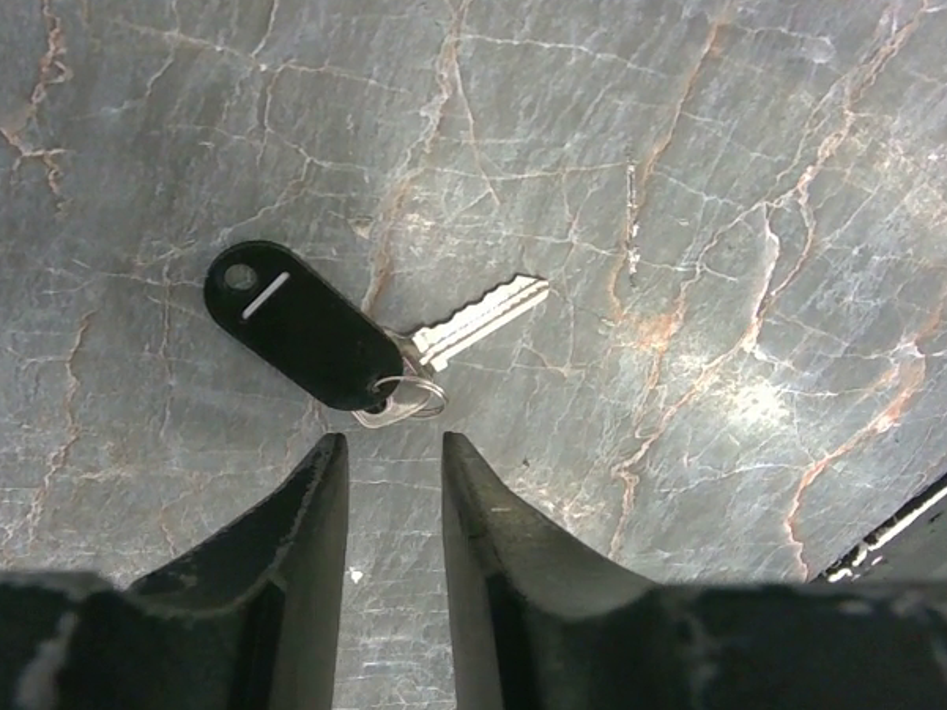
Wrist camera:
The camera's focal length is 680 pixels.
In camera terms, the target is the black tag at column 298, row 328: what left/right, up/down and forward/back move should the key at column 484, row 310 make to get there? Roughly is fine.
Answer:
left by 40 millimetres / down by 4 millimetres / back by 10 millimetres
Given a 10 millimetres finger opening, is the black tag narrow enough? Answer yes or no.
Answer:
no
